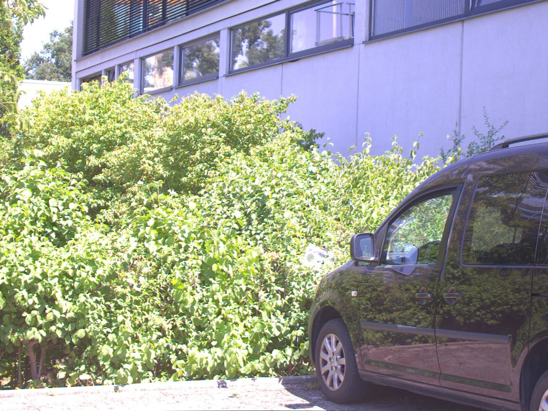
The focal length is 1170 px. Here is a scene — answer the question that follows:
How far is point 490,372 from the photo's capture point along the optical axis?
267 inches

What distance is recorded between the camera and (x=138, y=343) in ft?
29.2

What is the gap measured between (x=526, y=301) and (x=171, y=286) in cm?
352

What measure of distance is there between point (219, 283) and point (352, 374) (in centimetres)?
153

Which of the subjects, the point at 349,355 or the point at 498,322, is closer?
the point at 498,322

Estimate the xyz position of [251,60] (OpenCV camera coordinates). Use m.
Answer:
(-0.45, -2.89, 23.56)

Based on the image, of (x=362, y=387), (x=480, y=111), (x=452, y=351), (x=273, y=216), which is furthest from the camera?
(x=480, y=111)

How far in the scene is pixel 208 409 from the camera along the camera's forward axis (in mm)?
8315

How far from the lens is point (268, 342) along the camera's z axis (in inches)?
366

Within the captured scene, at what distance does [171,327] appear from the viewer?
9.06 metres

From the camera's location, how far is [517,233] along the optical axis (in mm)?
6625

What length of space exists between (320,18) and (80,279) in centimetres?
1321

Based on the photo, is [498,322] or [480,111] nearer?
[498,322]

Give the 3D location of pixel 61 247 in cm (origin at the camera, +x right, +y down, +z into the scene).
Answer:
(-165, 32, 910)

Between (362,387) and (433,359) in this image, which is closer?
(433,359)

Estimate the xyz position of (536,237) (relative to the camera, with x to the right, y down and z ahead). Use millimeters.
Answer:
(1454, 175, 6515)

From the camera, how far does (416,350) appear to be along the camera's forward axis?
755 centimetres

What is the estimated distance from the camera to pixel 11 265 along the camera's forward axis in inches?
333

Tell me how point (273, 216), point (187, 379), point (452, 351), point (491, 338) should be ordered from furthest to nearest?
1. point (273, 216)
2. point (187, 379)
3. point (452, 351)
4. point (491, 338)

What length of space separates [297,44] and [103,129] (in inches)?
154

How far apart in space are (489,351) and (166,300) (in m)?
3.22

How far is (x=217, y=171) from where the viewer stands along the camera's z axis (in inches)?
650

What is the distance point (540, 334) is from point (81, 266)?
12.5 feet
